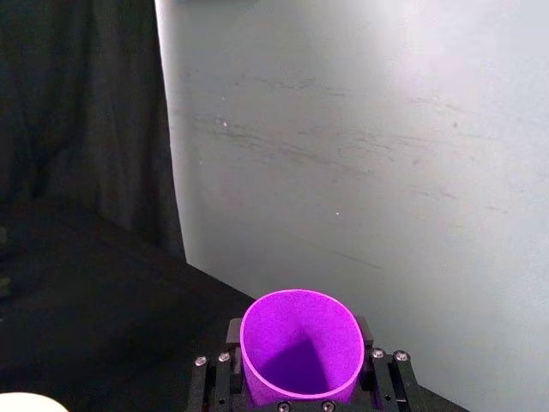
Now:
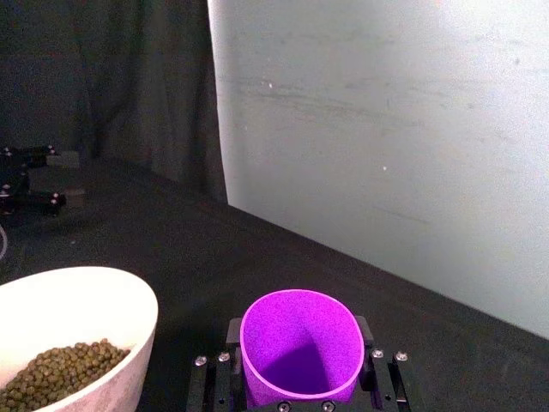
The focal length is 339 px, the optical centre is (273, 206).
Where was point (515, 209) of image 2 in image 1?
[456, 259]
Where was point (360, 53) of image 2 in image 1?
[313, 102]
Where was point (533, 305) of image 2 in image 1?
[474, 348]
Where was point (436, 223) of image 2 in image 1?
[386, 268]
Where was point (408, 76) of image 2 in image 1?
[358, 129]
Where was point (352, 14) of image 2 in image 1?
[304, 64]
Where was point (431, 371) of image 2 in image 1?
out of view
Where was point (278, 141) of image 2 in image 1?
[233, 179]
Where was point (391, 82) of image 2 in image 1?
[342, 133]
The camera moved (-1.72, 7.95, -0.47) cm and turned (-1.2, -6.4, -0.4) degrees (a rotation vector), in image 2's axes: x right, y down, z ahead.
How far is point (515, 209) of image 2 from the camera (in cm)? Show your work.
Match in image 1: (456, 259)
Lens distortion: small
Corrected for the turn = (456, 259) rotated by (1.2, 6.4, 0.4) degrees = (507, 257)
Disparity in y = 257 - 209 = 48 px
Pixels from centre = 257 - 206 = 51 px
Depth = (focal length × move down - pixels from centre × move ahead) / disparity = (339 × 7.95 - 51 × (-0.47)) / 48 = (2695.05 - (-23.97)) / 48 = 2719.02 / 48 = 56.6 cm
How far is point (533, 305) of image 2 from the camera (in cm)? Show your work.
Match in image 1: (474, 348)
Lens distortion: small
Corrected for the turn = (474, 348) rotated by (1.2, 6.4, 0.4) degrees = (526, 352)
Disparity in y = 352 - 305 = 47 px
Pixels from centre = 352 - 206 = 146 px
Depth = (focal length × move down - pixels from centre × move ahead) / disparity = (339 × 7.95 - 146 × (-0.47)) / 47 = (2695.05 - (-68.62)) / 47 = 2763.67 / 47 = 58.8 cm
